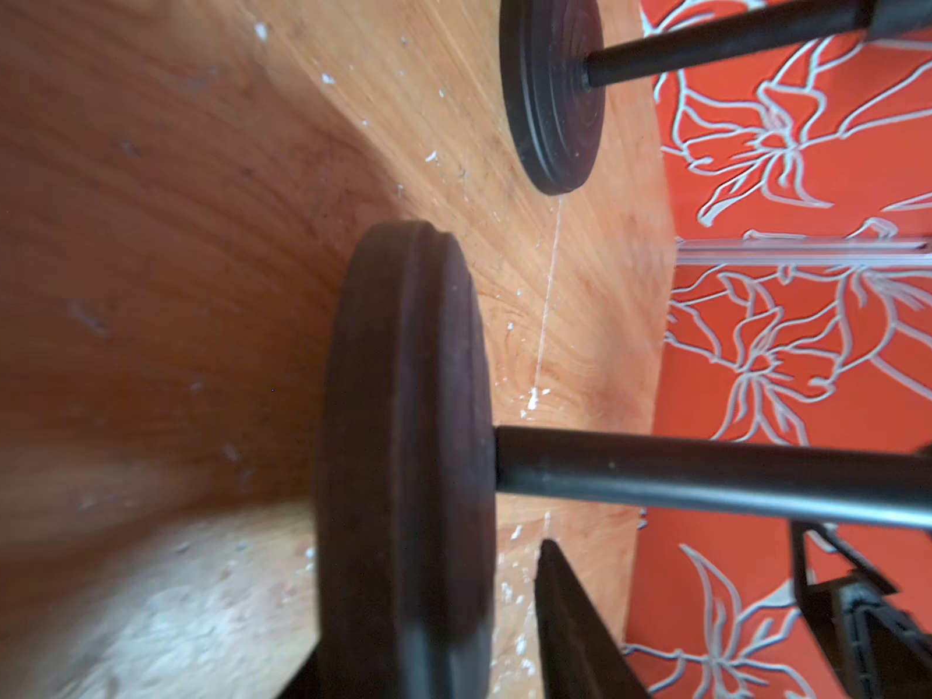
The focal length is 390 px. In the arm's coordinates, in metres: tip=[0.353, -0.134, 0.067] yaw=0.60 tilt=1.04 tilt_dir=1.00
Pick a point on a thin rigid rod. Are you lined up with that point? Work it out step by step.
Thin rigid rod: at (739, 42)
Going straight down, the gripper lands at: (330, 500)
Gap right in the picture ≈ 0.148 m
Gap up in the picture ≈ 0.162 m
Picture right, in the arm's axes = (cos(yaw), sin(yaw)) = (cos(0.60), sin(0.60)) = (0.825, 0.565)
Picture up, in the arm's axes = (-sin(yaw), cos(yaw)) = (-0.565, 0.825)
Move = gap right · picture right + gap up · picture up = 0.148 · (0.825, 0.565) + 0.162 · (-0.565, 0.825) = (0.031, 0.217) m
Target = tip + move = (0.353, -0.134) + (0.031, 0.217) = (0.384, 0.083) m
Distance to move = √(0.031² + 0.217²) = 0.219 m
Lined up (within 0.02 m)? 0.219 ≥ 0.02, so no
